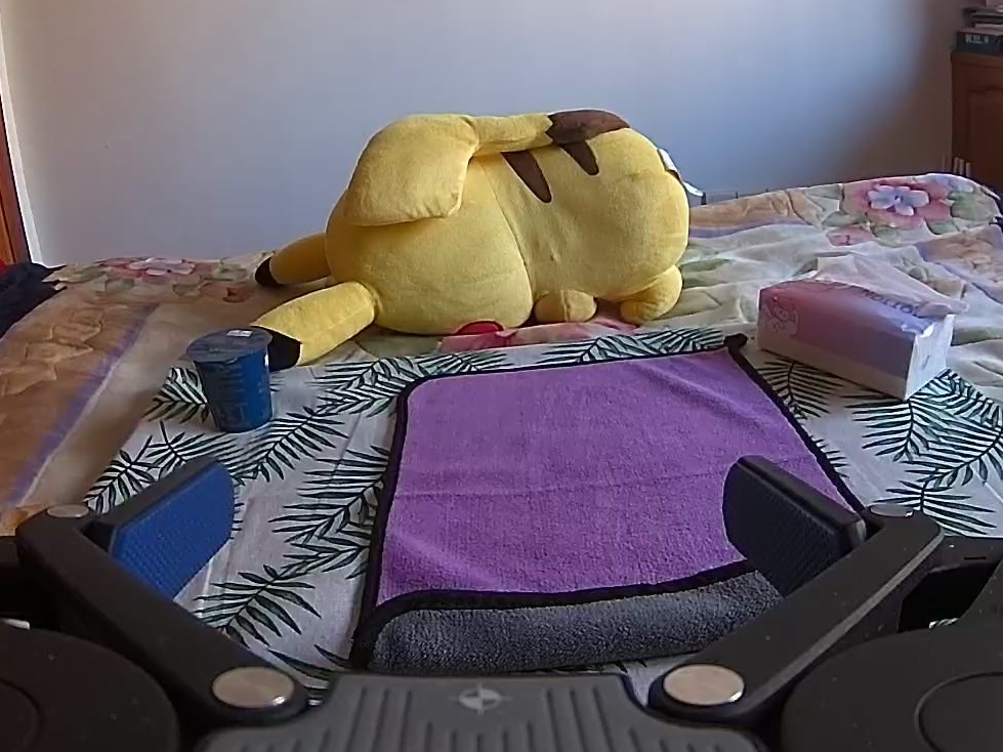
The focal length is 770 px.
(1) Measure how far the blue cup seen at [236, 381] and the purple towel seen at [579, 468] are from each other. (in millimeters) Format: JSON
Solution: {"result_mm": 259}
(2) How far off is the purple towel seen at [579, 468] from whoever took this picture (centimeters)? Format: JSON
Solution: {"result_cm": 47.2}
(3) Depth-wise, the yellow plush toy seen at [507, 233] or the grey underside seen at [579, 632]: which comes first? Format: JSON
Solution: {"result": "grey underside"}
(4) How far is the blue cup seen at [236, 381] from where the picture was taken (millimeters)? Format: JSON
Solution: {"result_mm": 544}
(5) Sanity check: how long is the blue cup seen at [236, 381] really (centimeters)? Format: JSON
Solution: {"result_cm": 7.8}
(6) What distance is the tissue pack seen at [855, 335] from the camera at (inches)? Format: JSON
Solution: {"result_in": 21.3}
